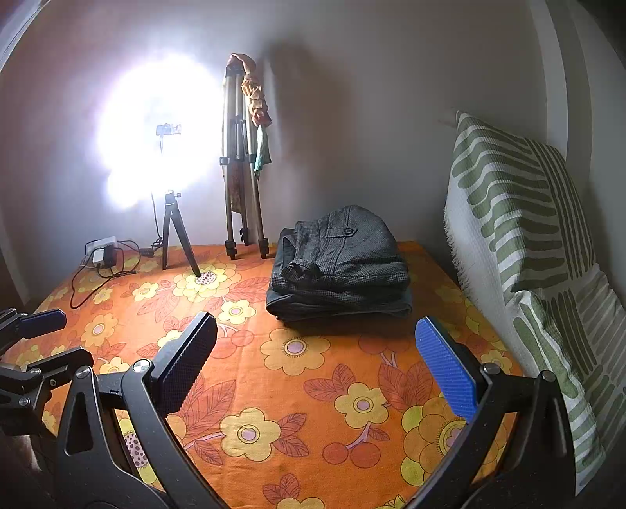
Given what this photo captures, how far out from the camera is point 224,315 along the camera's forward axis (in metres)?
0.412

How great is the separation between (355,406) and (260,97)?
580 mm

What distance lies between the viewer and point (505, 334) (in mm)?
365

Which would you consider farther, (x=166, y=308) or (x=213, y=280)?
(x=213, y=280)

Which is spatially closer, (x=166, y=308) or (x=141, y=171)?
(x=166, y=308)

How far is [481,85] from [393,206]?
51.7 cm

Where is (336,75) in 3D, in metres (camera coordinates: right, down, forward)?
(0.057, -0.433, 0.497)

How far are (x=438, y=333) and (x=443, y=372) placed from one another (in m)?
0.018

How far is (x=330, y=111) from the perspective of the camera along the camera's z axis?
0.542 metres

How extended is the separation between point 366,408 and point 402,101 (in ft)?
2.219

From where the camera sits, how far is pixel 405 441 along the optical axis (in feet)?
0.660

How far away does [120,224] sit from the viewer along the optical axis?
618mm

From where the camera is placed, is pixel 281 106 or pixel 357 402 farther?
pixel 281 106

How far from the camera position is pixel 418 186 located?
24.86 inches

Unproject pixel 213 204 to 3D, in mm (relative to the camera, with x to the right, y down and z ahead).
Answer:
(-283, -120, 627)

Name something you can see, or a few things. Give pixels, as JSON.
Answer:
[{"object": "green striped pillow", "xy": [524, 235]}]

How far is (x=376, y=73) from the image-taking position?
493 mm

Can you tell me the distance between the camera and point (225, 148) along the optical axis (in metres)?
0.488
